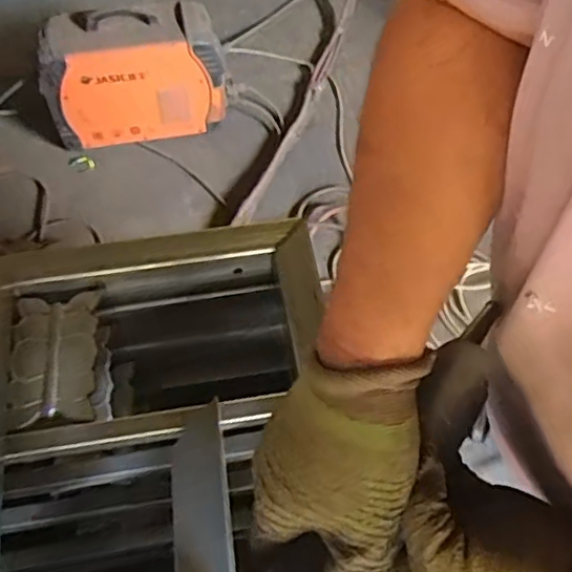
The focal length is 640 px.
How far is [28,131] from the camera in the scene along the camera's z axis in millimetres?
1772

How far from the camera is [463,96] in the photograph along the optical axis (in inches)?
13.36

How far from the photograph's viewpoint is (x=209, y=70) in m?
1.624

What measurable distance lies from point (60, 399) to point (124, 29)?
1.220 meters

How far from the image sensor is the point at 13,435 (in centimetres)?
56.2

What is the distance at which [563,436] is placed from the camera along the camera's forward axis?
352 millimetres

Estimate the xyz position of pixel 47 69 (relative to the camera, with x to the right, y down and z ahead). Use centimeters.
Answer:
(-57.3, -52.3, 150.5)

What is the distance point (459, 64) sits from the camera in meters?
0.340

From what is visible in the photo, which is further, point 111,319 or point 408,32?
point 111,319

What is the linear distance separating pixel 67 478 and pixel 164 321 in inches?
7.11

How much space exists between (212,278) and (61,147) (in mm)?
1278

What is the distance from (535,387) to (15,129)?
1735mm

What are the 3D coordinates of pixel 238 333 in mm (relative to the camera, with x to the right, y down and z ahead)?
(-52, 51, 726)

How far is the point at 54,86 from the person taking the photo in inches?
60.75

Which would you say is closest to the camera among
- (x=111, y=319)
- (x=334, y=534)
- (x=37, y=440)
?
(x=334, y=534)

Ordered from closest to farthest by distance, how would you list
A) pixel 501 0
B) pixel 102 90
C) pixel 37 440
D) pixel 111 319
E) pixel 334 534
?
pixel 501 0 < pixel 334 534 < pixel 37 440 < pixel 111 319 < pixel 102 90

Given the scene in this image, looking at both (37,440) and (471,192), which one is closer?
(471,192)

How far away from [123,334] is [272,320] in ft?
0.531

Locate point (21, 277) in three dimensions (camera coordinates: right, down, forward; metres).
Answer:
(-0.253, -0.010, 0.619)

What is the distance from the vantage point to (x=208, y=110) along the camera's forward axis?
1714 millimetres

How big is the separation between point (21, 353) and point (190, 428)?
6.83 inches

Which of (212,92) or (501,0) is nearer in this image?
(501,0)

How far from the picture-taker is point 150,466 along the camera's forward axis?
60.7 cm
